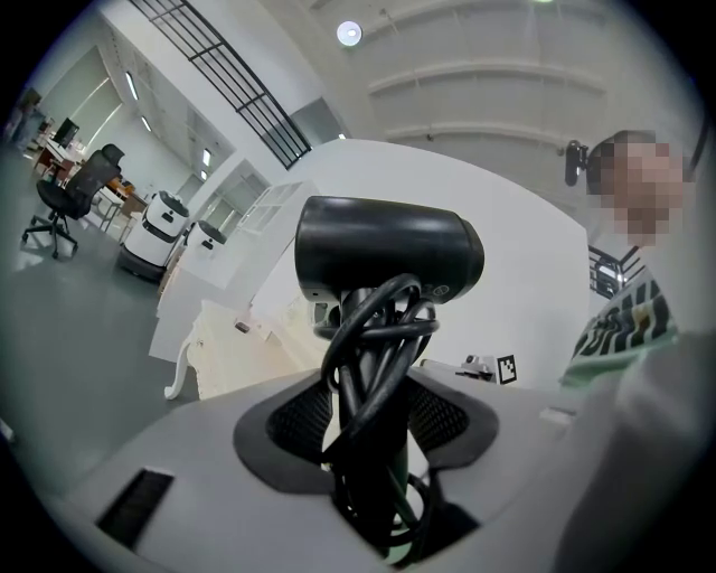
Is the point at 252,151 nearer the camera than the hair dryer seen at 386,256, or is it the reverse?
Of the hair dryer seen at 386,256 and the point at 252,151, the one nearer the lens is the hair dryer seen at 386,256.
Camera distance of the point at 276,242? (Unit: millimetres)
Relative to the camera, the point at 276,242 sits at a depth of 1294 mm.
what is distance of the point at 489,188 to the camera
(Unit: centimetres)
The camera is separated from the point at 489,188 by 81.2 cm.
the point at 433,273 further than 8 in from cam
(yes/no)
No.
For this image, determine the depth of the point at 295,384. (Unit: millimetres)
The point at 295,384 is at a depth of 80 mm.
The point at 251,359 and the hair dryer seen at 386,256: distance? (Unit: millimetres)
The distance separating the point at 251,359 and the hair dryer seen at 386,256 is roughly 737 mm.
